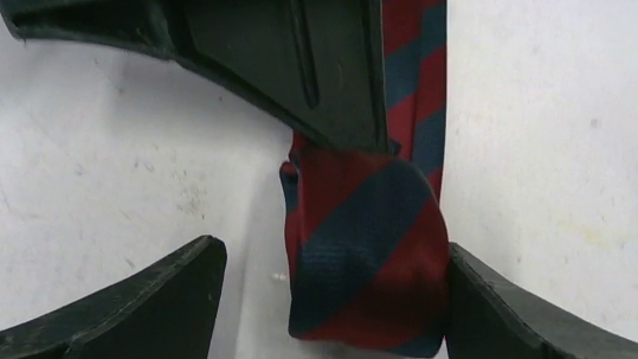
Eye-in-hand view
How far away does the small roll sit from the point where this was shot in centimeters?
Looks like 13.1 centimetres.
For alignment with the small roll, what lateral step should the arm take in centimeters?
1.1 centimetres right, approximately.
